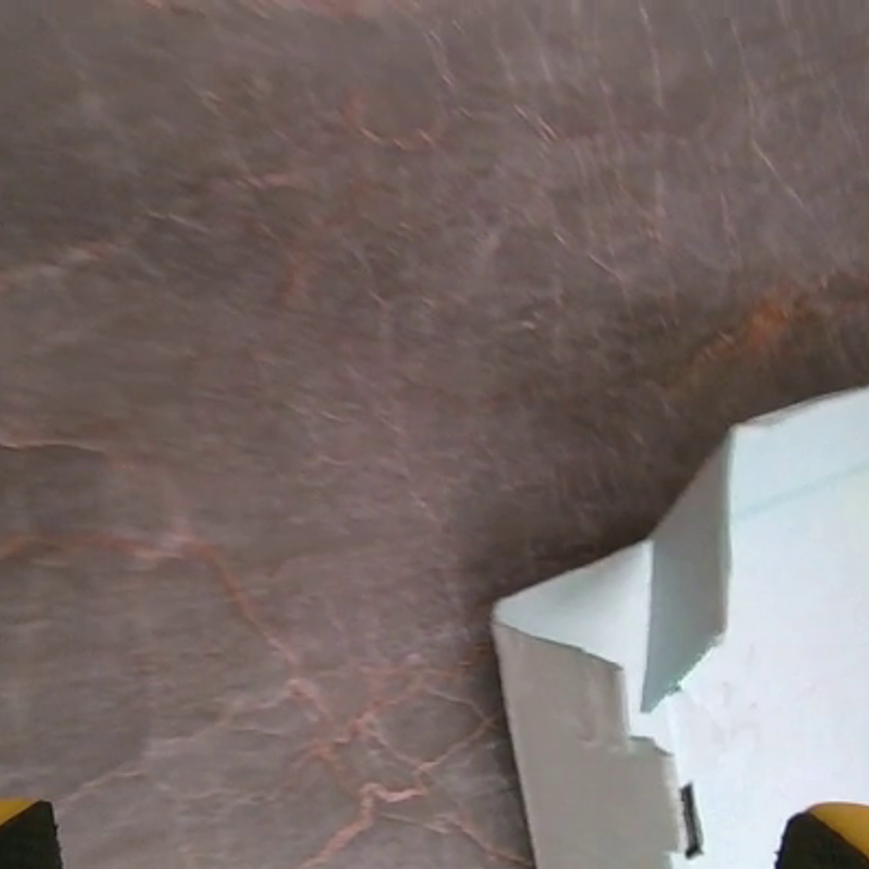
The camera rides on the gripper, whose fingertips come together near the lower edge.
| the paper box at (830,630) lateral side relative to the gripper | right |
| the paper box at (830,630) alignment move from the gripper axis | 4.2 inches right and 2.0 inches down |
